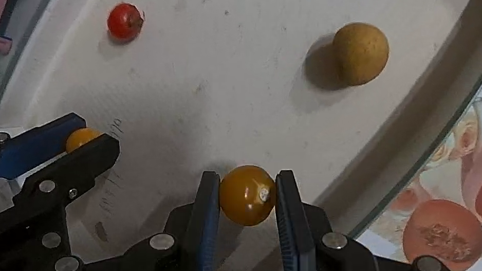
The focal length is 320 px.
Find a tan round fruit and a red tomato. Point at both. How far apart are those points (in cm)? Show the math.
Tan round fruit: pixel (360, 44), depth ~ 11.7 cm
Red tomato: pixel (126, 21), depth ~ 16.0 cm
Difference across the image ~ 11.2 cm
Depth difference = 16.0 - 11.7 = 4.3 cm
Distance = sqrt(difference across the image**2 + depth difference**2) = sqrt(11.2**2 + 4.3**2) = 12.0 cm
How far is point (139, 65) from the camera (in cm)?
17.4
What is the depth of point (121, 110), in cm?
17.6
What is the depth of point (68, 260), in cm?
6.2
